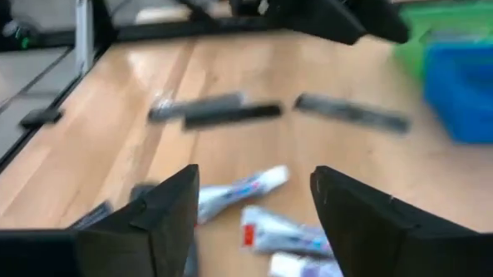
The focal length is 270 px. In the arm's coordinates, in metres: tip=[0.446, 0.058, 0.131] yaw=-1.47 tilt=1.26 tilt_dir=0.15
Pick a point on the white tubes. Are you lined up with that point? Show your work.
White tubes: pixel (244, 189)
Going straight down, the gripper lands: below the image
Offset right in the image ≈ -0.010 m
Offset up in the image ≈ 0.074 m
Image right, in the arm's axes = (cos(yaw), sin(yaw)) = (cos(-1.47), sin(-1.47)) = (0.101, -0.995)
Image up, in the arm's axes = (-sin(yaw), cos(yaw)) = (0.995, 0.101)
Move = offset right × image right + offset up × image up = -0.010 × (0.101, -0.995) + 0.074 × (0.995, 0.101) = (0.073, 0.017) m
Target = tip + move = (0.446, 0.058) + (0.073, 0.017) = (0.519, 0.075) m
Length of the move = √(0.073² + 0.017²) = 0.075 m
Lined up (within 0.02 m)? 0.075 ≥ 0.02, so no
